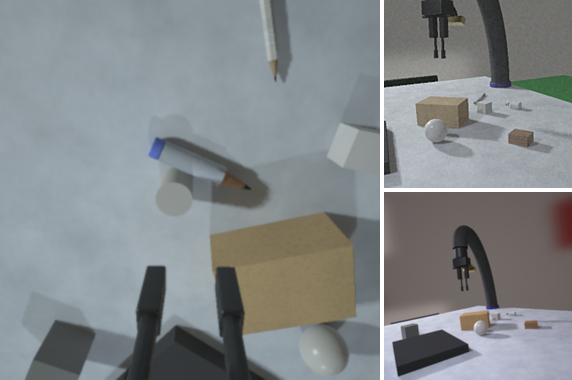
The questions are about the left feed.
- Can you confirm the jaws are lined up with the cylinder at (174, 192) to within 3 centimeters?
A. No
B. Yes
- B.
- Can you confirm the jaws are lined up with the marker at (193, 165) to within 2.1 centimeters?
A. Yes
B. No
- A.
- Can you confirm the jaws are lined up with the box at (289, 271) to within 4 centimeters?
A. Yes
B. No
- B.
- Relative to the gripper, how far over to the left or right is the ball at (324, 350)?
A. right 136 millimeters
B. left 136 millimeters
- A.
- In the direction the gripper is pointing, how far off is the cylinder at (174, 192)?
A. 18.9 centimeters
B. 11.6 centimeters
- B.
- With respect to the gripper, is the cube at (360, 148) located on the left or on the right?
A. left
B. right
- B.
